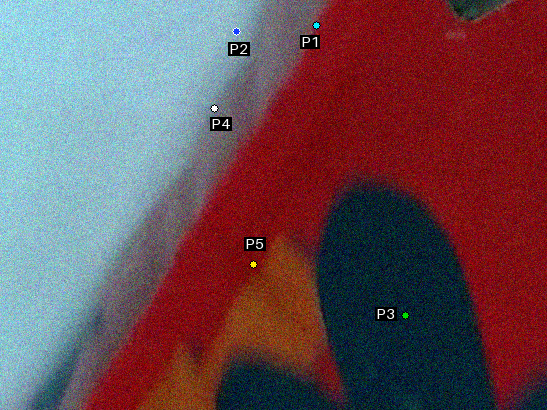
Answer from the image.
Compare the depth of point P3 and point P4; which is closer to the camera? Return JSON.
{"value": "point P3"}

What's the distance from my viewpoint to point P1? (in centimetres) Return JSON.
{"value_cm": 33.2}

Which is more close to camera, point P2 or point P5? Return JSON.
{"value": "point P5"}

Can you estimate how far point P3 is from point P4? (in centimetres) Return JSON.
{"value_cm": 16.0}

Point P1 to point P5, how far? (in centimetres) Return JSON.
{"value_cm": 10.4}

